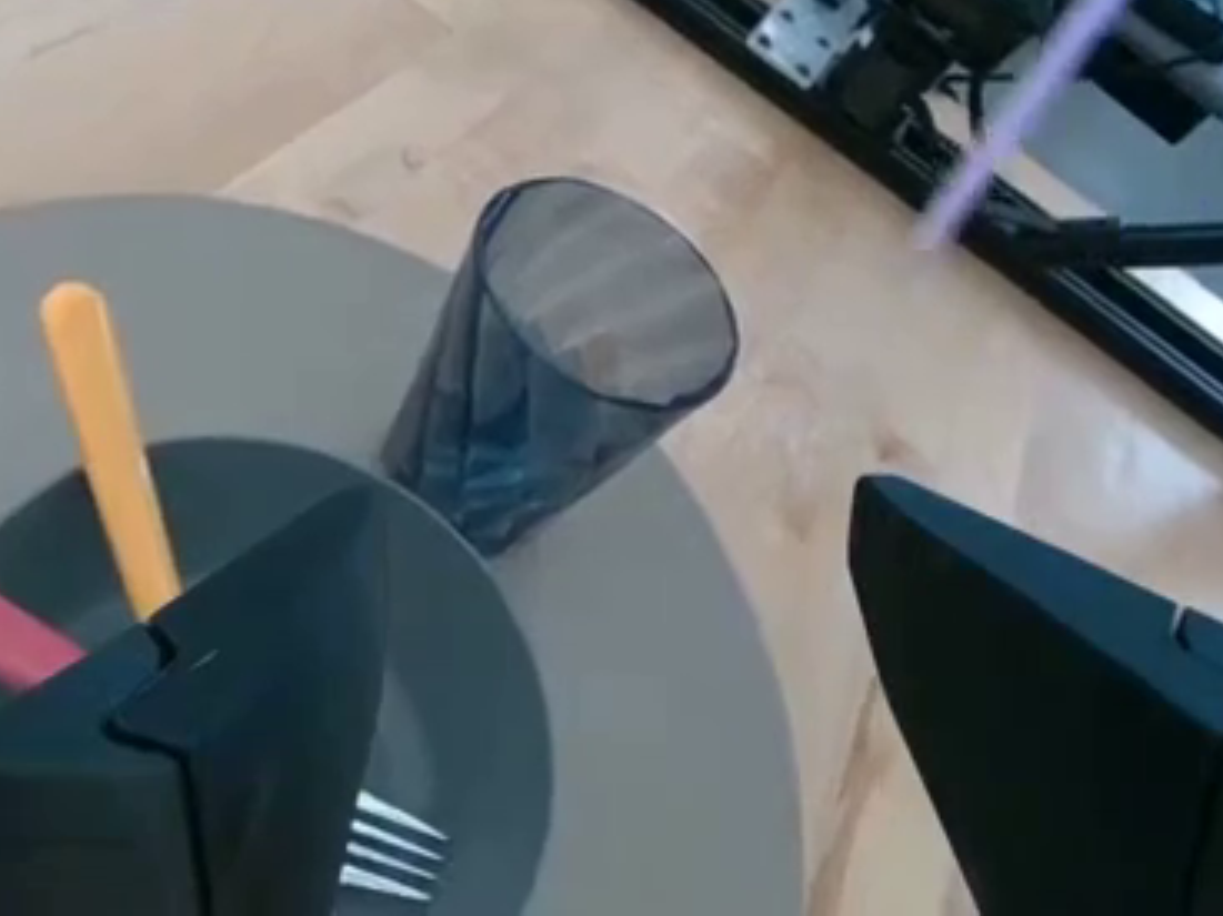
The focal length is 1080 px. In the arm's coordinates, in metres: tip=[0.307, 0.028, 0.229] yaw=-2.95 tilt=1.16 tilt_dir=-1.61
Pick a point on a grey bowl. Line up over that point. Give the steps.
Grey bowl: pixel (458, 771)
Going straight down, the gripper lands: below the image
Error right in the image ~ 0.076 m
Error up in the image ~ 0.061 m
Image right, in the arm's axes = (cos(yaw), sin(yaw)) = (cos(-2.95), sin(-2.95)) = (-0.982, -0.190)
Image up, in the arm's axes = (-sin(yaw), cos(yaw)) = (0.190, -0.982)
Move = error right * image right + error up * image up = 0.076 * (-0.982, -0.190) + 0.061 * (0.190, -0.982) = (-0.063, -0.074) m
Target = tip + move = (0.307, 0.028) + (-0.063, -0.074) = (0.244, -0.046) m
Length of the move = sqrt((-0.063)**2 + (-0.074)**2) = 0.097 m
Lined up to begin with (within 0.02 m)? 0.097 >= 0.02, so no
